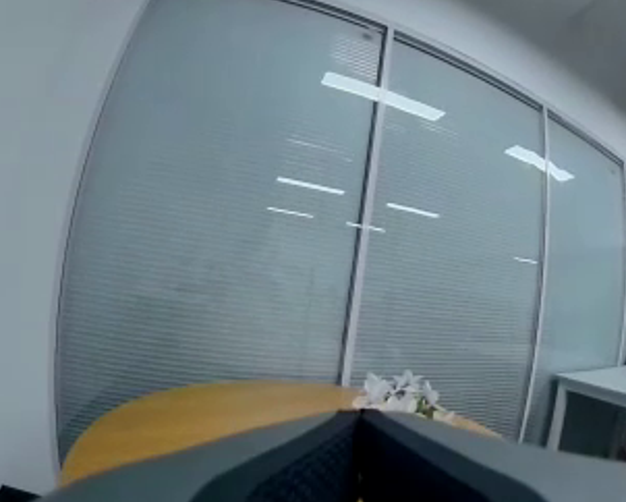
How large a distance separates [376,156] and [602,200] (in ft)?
5.789

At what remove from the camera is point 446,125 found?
1328mm

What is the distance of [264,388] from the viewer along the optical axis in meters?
0.930

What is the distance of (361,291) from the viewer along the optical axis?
1.187 metres

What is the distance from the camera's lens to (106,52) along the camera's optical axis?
97.6 cm

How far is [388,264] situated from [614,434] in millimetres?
2386

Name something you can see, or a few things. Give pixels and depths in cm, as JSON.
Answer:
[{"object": "flowers", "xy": [403, 393], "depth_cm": 54.6}]

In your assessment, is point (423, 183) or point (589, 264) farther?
point (589, 264)

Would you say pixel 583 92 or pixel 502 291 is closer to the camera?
pixel 502 291

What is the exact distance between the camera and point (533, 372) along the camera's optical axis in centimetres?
135.8

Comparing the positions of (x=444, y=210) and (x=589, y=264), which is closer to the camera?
(x=444, y=210)

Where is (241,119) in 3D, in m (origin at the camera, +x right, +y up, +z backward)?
(-0.270, 0.486, -1.118)

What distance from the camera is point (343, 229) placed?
3.897ft

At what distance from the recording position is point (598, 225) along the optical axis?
1.589 metres

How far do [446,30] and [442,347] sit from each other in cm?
160.1

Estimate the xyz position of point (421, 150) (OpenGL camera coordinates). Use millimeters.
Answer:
(469, 448, -1288)

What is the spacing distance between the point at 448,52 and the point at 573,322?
5.554 feet

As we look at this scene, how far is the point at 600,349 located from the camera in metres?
1.542
